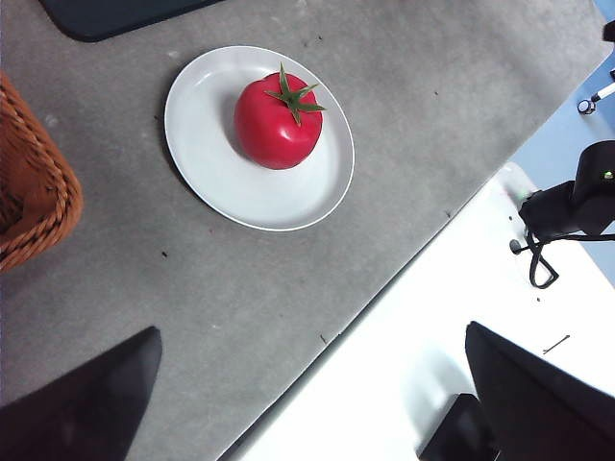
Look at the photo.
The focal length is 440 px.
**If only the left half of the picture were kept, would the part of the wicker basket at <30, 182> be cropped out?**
No.

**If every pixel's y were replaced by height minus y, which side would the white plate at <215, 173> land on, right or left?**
Left.

